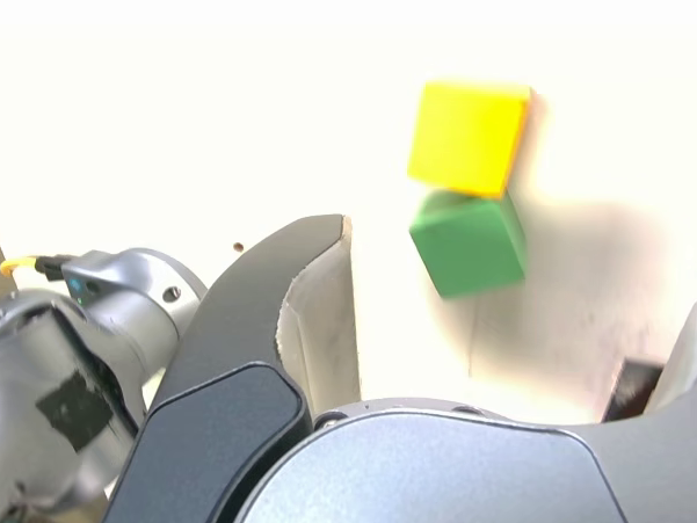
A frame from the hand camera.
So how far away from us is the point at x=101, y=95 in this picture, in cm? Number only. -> 27.3
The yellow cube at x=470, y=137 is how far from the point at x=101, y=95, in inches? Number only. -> 8.9
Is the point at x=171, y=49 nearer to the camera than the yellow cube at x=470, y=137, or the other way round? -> yellow cube at x=470, y=137
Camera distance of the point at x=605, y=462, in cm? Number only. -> 5.3
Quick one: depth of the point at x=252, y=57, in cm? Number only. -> 23.1
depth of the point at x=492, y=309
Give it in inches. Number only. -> 10.0
